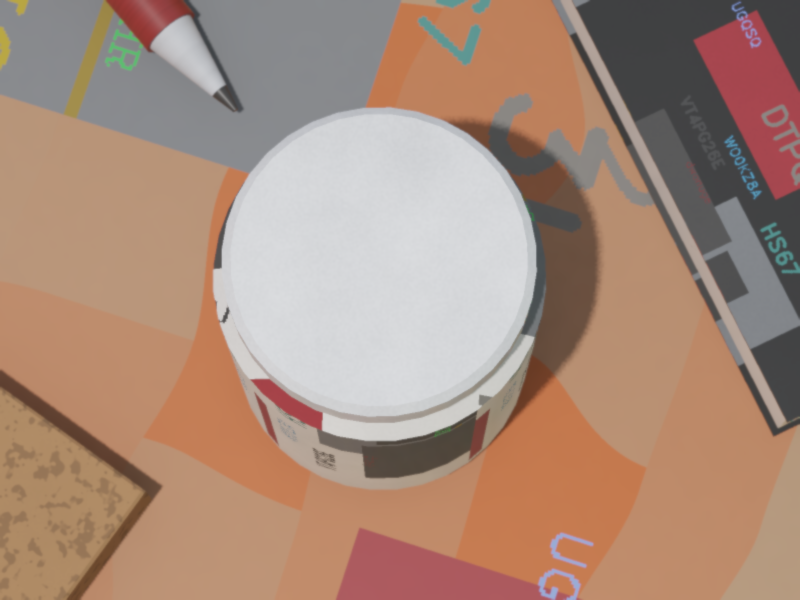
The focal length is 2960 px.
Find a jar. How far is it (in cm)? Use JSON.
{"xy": [380, 296], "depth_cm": 64.9}
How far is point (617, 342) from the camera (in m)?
0.773
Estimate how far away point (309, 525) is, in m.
0.765
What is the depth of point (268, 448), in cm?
76.8
